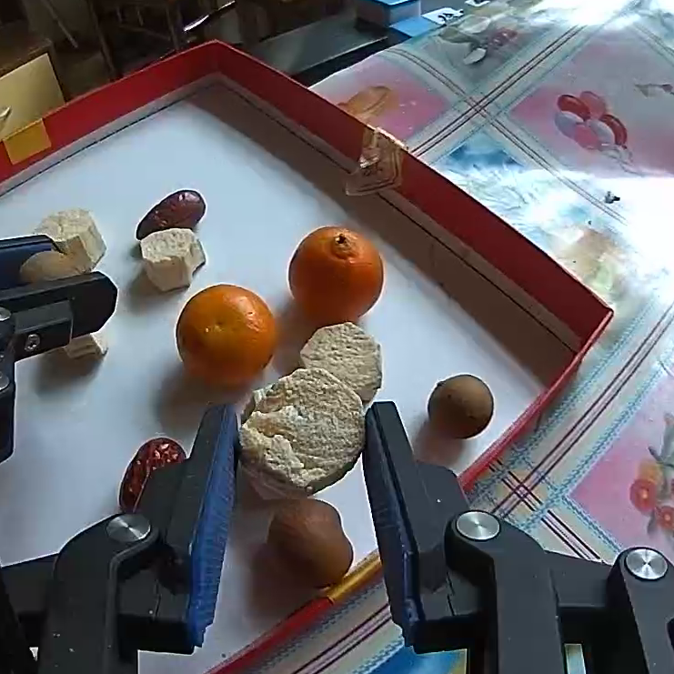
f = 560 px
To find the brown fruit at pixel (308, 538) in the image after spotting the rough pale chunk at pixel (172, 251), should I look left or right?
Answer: Right
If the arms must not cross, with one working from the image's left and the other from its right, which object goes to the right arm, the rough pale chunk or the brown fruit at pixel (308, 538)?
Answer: The brown fruit
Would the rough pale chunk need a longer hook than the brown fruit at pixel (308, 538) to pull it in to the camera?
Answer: Yes
